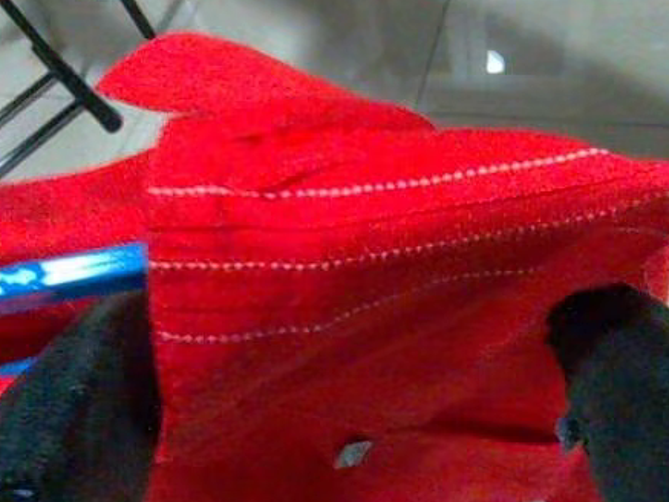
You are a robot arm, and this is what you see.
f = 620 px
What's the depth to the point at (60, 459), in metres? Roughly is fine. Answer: 0.06
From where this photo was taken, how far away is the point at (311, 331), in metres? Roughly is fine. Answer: 0.07
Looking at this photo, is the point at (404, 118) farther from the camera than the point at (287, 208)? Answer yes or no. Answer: yes
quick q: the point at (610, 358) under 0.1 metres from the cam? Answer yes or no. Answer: yes
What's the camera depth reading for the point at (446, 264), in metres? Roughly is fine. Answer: 0.07
